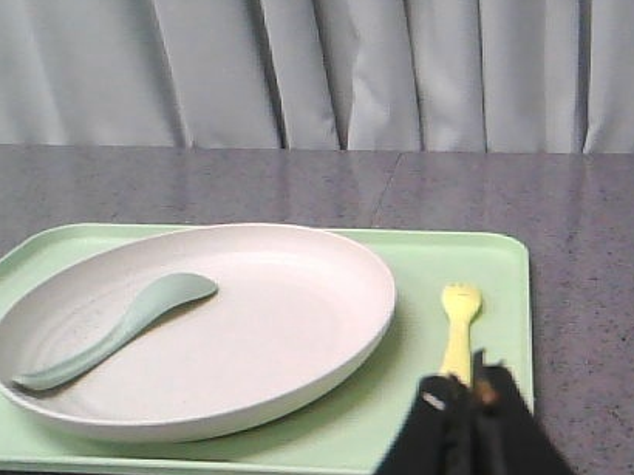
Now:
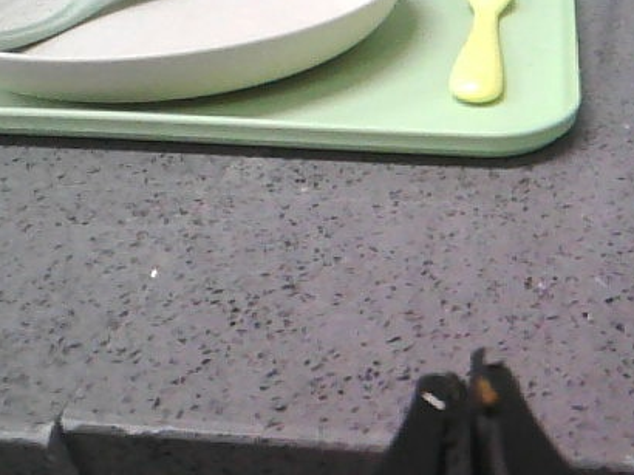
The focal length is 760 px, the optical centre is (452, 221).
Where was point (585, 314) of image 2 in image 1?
out of view
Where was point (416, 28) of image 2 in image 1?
[403, 335]
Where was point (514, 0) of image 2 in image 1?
[481, 305]
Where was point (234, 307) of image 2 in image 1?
out of view
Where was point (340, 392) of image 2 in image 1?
out of view
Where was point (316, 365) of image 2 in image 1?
out of view
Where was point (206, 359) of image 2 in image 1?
out of view
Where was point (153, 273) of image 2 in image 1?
out of view
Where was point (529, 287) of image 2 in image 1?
out of view
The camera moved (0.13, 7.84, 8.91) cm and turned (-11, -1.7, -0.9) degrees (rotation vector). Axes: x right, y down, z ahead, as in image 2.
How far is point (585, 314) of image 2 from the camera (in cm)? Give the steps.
In image 1: out of view, so can't triangulate
Depth by eye ~ 21.2 cm
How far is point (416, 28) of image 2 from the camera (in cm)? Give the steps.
In image 1: (403, 335)
Lens distortion: small
Without the rotation = (403, 335) rotated by (11, 1.7, 0.9) degrees = (425, 188)
Disparity in y = 188 - 28 = 160 px
Pixels from centre = 188 - 221 = -33 px
Depth = (focal length * move down - pixels from centre * move ahead) / disparity = (760 * 7.84 - (-33) * 8.91) / 160 = (5958.4 - (-294.03)) / 160 = 6252.43 / 160 = 39.1 cm
